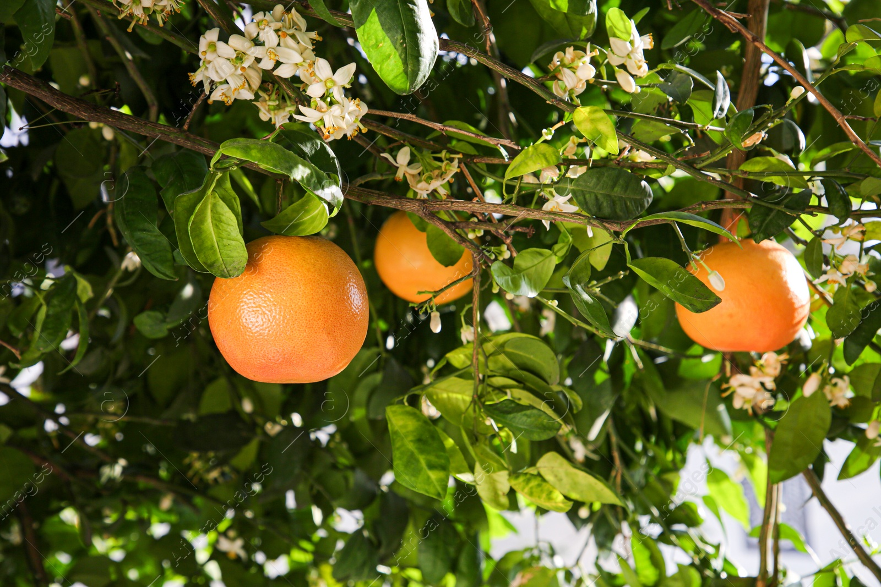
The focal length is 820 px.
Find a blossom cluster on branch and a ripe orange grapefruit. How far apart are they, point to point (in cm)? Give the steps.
Blossom cluster on branch: pixel (284, 61), depth ~ 58.6 cm
Ripe orange grapefruit: pixel (291, 312), depth ~ 60.2 cm
Gap across the image ~ 17.9 cm
Depth gap = 60.2 - 58.6 = 1.6 cm
Distance = sqrt(gap across the image**2 + depth gap**2) = sqrt(17.9**2 + 1.6**2) = 18.0 cm
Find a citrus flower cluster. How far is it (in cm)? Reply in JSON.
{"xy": [425, 171], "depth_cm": 68.0}
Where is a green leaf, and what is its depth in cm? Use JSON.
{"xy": [284, 165], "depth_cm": 47.1}
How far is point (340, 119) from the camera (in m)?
0.577
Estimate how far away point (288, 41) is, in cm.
58.3
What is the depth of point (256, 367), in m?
0.623
